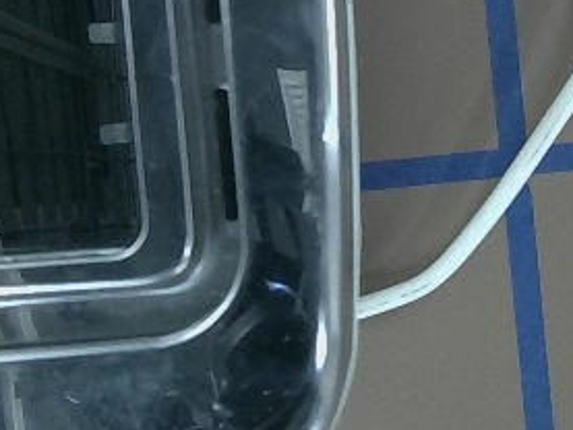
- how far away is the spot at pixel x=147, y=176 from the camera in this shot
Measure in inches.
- 6.1 in
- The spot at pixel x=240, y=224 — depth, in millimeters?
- 153 mm
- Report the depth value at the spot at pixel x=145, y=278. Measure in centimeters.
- 15.7 cm
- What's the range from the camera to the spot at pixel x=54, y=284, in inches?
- 6.2 in
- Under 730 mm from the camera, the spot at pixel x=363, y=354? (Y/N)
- Y
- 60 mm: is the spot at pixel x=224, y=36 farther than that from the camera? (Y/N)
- Y
